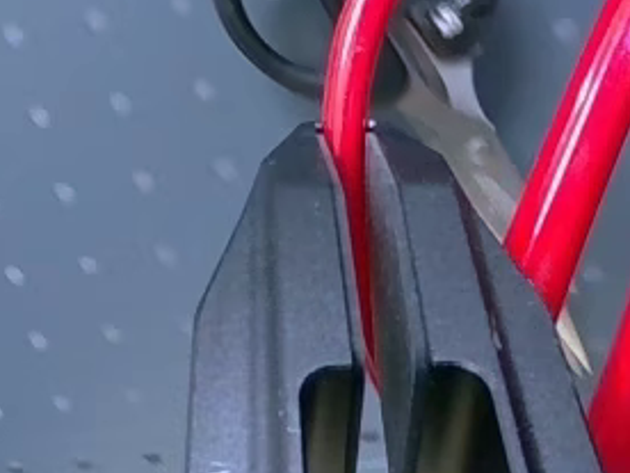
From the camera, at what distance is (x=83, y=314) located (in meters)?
0.239

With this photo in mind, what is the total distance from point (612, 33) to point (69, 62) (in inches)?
5.72

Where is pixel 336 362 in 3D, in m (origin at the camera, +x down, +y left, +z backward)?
(0.011, -0.002, -0.084)

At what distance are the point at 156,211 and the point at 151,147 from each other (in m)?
0.016

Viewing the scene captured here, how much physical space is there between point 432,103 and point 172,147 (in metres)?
0.066

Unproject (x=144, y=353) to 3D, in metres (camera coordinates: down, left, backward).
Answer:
(0.030, 0.044, -0.239)

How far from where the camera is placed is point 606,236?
0.215 m

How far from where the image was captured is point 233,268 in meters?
0.097

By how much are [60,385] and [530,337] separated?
0.185 metres

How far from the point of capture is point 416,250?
96mm

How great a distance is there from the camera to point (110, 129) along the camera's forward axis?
21.9cm

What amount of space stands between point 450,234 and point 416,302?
1.1 cm

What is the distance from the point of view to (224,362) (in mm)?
85

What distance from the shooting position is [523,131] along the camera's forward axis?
212mm

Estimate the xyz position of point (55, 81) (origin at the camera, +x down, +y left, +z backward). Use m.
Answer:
(-0.038, 0.063, -0.218)

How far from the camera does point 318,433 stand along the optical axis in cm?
8.6

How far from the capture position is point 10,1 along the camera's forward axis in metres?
0.213
